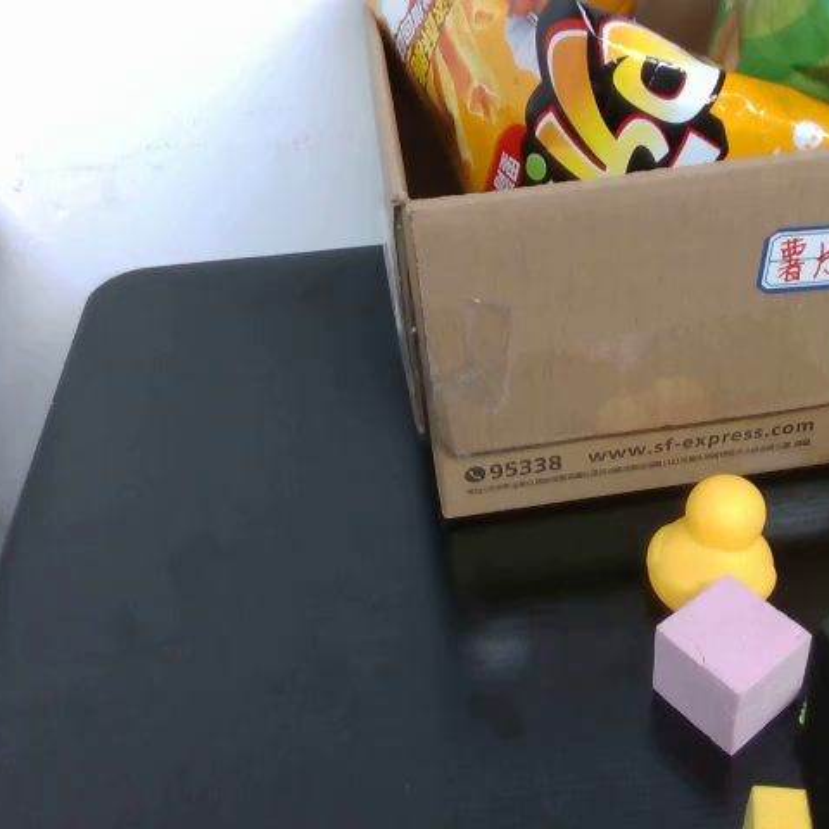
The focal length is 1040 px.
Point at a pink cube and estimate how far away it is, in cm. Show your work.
Location: (729, 651)
Edges: (676, 613), (783, 707)
Size in pixels = sqrt((783 - 676)^2 + (707 - 613)^2) = 142 px
True size: about 4.8 cm
Distance = focal length * true size / size in pixels = 1040 * 4.8 / 142 = 35.2 cm
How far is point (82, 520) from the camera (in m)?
0.466
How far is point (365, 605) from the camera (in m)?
0.416
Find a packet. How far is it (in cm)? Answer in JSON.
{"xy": [548, 90], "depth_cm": 37.8}
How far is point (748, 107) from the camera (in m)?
0.366
